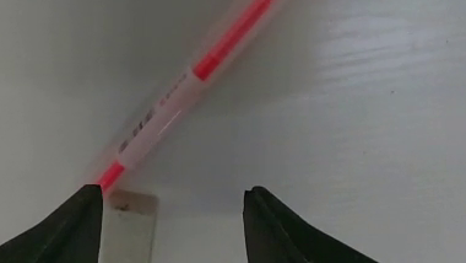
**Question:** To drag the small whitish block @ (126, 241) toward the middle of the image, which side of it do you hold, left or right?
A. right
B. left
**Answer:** A.

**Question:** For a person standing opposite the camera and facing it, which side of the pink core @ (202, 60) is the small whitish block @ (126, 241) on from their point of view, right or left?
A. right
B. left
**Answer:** A.

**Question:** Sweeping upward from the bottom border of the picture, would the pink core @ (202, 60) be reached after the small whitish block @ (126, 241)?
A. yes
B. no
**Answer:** A.

